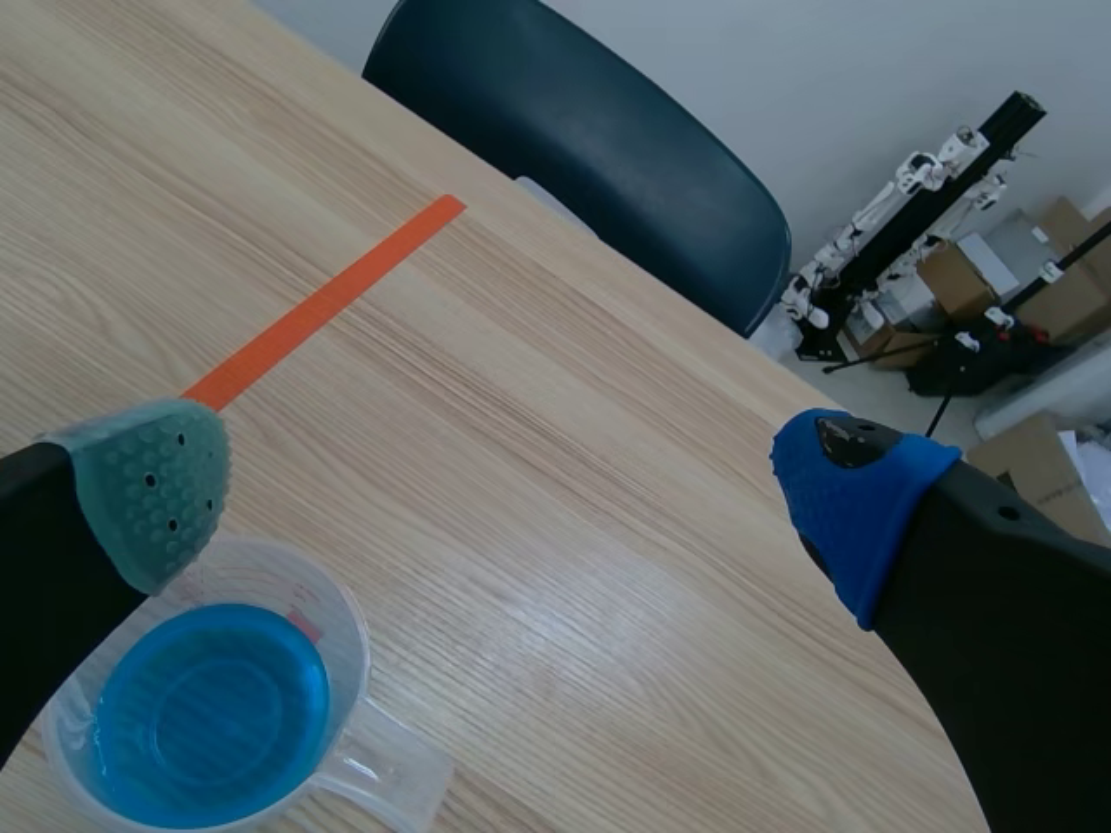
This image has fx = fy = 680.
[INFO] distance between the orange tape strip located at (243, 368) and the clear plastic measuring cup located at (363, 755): 21 centimeters
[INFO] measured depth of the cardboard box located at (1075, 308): 186 centimeters
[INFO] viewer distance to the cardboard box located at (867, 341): 186 centimeters
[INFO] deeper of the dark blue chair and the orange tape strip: The dark blue chair
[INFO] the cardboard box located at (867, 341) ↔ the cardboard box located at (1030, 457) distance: 50 centimeters
